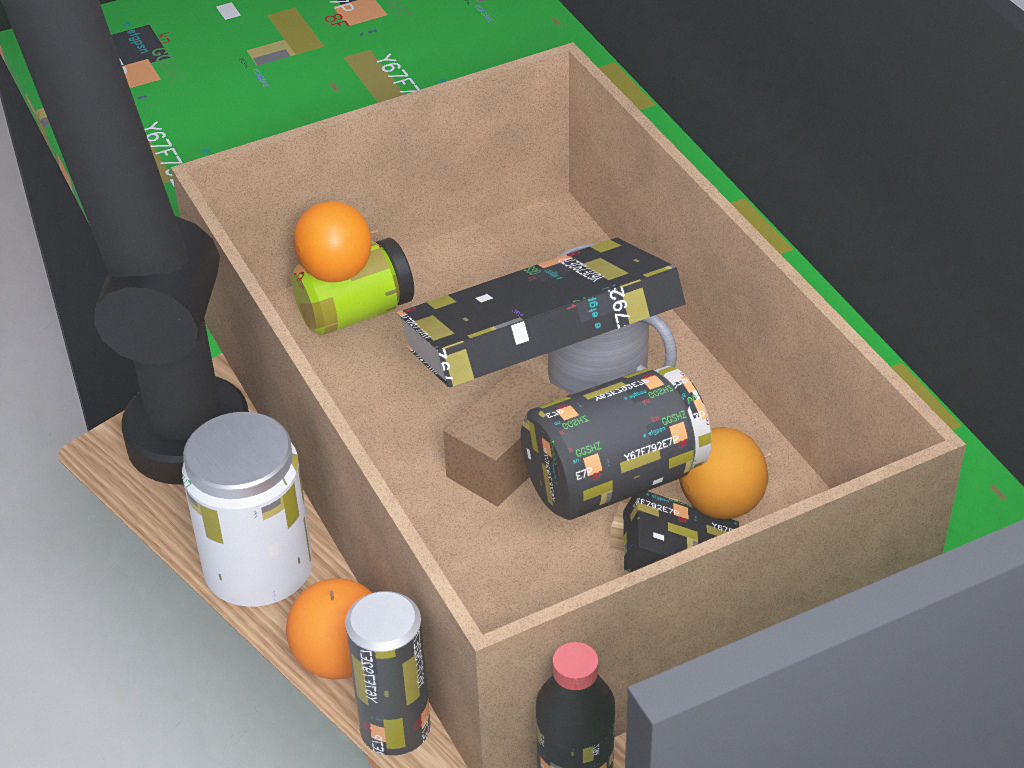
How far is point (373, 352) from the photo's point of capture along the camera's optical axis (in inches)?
65.69

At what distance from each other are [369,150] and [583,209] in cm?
24.4

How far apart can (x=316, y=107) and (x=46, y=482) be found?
812mm

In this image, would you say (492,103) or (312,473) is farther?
(492,103)

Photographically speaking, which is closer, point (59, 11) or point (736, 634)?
point (59, 11)

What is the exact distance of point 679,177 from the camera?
1594 mm

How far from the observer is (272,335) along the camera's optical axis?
145.4 centimetres

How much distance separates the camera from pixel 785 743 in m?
0.767

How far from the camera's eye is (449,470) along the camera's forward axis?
1.545 m

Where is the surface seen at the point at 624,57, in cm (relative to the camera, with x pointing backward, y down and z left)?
(-220.0, -39.2, -13.5)

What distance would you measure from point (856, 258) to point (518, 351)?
0.572 meters

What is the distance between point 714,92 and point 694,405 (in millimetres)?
732

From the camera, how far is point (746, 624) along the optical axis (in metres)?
1.351

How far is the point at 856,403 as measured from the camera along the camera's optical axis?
4.738ft

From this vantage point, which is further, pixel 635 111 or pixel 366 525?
pixel 635 111

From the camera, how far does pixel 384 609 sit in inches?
50.60

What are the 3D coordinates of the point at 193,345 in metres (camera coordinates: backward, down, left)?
(-1.451, -0.031, 0.252)
